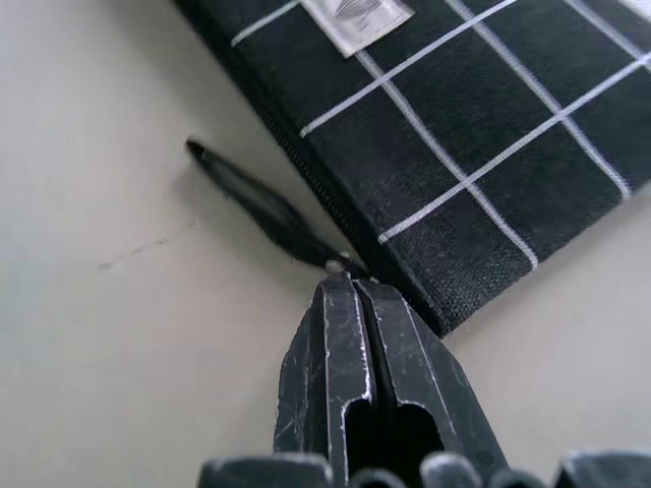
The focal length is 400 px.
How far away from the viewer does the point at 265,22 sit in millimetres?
127

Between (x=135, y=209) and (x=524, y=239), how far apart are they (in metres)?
0.114

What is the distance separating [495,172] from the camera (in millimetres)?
109

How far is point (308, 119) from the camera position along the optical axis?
115 millimetres

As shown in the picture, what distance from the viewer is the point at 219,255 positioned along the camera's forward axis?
12.1cm

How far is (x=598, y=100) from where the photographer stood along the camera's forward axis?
0.115m

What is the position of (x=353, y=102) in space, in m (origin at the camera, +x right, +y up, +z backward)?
(0.009, 0.041, -0.116)

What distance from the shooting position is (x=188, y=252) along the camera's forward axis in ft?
0.397

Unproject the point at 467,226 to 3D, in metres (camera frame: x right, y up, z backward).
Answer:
(0.038, 0.005, -0.106)

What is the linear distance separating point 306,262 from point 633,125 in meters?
0.103

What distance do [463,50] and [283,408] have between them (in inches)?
4.43

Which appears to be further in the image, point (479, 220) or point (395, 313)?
point (479, 220)

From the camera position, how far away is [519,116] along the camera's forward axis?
0.372 feet

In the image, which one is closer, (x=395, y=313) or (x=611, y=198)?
(x=395, y=313)

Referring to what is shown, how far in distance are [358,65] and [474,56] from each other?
0.035 m

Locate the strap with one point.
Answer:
[255, 208]

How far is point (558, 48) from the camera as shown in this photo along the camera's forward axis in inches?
4.71
